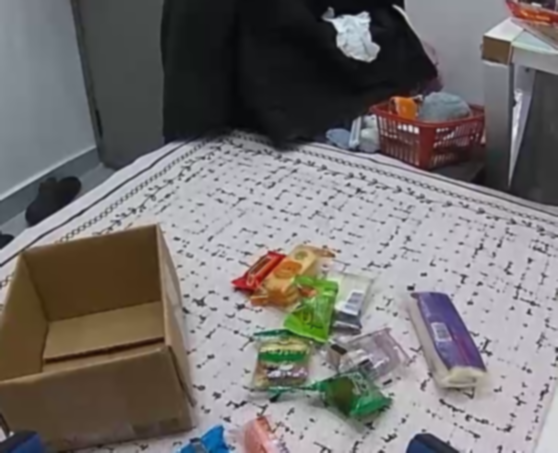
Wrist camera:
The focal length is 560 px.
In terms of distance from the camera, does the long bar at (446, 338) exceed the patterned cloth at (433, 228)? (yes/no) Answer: No.
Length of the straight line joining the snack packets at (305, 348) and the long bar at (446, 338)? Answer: 13.1 cm.
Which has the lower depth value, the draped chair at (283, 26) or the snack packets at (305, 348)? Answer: The snack packets.
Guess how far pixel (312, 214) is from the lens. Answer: 74.0 cm.
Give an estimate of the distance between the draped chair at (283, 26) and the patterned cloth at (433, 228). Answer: 42.0 cm.
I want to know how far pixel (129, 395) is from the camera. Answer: 40.8 cm.
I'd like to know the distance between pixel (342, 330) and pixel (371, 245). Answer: 16.4 cm.
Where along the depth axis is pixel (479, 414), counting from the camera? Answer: 45.2 cm.
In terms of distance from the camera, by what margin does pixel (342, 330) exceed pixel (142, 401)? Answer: 12.8 cm.
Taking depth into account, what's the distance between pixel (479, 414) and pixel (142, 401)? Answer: 29.1 cm.
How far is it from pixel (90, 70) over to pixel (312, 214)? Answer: 140.6 cm.
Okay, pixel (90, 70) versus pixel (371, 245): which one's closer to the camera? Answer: Pixel (371, 245).
